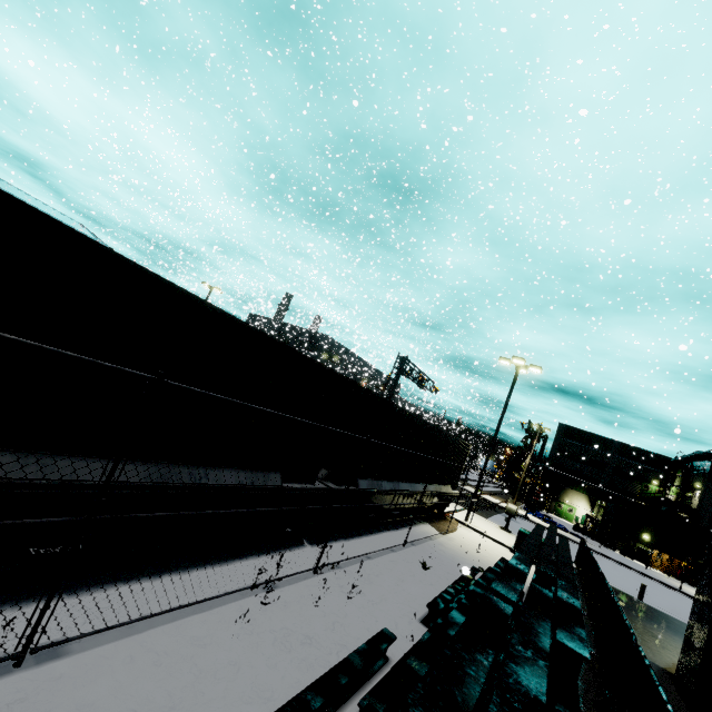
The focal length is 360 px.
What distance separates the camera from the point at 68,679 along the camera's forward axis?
363 centimetres

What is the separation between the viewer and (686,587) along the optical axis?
112 feet

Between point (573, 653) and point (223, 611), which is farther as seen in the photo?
point (223, 611)

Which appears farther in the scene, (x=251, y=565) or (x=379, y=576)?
(x=379, y=576)

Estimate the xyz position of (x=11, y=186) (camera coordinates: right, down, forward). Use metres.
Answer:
(-31.34, -15.44, 32.41)

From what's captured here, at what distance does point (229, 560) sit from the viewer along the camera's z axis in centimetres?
661

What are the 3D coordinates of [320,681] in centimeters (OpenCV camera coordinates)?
(-43, 404, 442)

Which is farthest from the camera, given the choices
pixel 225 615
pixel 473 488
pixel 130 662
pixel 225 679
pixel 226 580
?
pixel 473 488

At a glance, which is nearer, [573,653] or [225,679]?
[573,653]

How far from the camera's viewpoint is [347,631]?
6.27 metres

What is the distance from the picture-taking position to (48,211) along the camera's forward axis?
30.6 meters

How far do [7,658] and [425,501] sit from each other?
45.8ft

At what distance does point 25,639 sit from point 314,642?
12.3 feet

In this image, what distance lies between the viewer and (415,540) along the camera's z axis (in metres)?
12.8

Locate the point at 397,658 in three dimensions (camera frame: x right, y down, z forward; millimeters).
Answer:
(715, 5177, 6102)

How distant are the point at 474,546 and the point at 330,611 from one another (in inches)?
459

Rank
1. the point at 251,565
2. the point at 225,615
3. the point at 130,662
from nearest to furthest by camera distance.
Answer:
the point at 130,662
the point at 225,615
the point at 251,565

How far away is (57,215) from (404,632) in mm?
42041

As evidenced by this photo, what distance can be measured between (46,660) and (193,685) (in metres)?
1.54

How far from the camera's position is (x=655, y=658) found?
640cm

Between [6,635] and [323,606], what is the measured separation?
15.6 feet

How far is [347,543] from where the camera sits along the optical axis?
32.4 ft

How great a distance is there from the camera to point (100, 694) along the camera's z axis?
3.60 m
